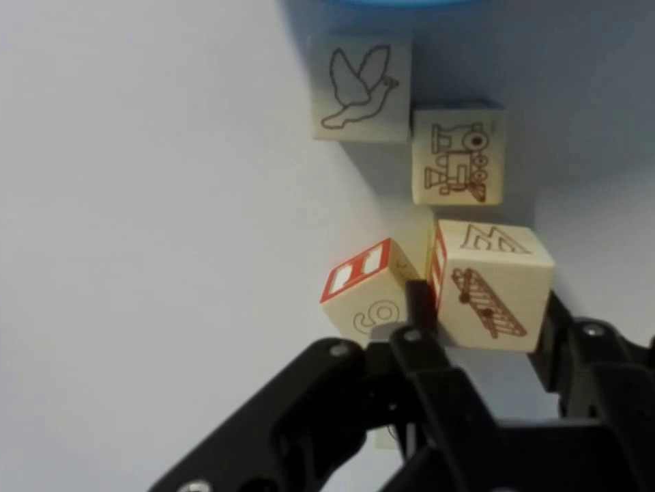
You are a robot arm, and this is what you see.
Query: The bird block located at [360, 65] width?
Result: 0.03 m
Query: Would a 0.017 m slot accommodate the wooden block located at [457, 144] widthwise? Answer yes or no.
Result: No
Query: The wooden block located at [457, 144] and the bird block located at [360, 65]: distance?
Result: 0.04 m
